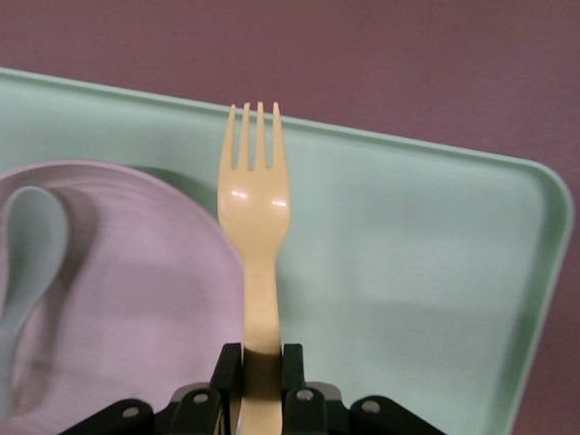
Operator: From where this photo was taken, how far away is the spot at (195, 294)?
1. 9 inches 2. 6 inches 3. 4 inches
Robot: 1.
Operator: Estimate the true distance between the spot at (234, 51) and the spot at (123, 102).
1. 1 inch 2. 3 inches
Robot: 2.
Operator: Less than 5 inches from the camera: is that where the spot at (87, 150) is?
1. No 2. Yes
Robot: 1.
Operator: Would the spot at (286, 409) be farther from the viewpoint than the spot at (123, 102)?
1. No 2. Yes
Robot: 1.
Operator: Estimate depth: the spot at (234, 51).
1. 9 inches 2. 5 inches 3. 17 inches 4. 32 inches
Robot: 1.
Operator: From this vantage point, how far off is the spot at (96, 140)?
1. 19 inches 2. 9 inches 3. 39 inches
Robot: 2.
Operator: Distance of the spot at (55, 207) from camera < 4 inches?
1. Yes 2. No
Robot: 2.
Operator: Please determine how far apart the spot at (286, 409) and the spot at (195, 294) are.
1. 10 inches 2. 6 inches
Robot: 2.
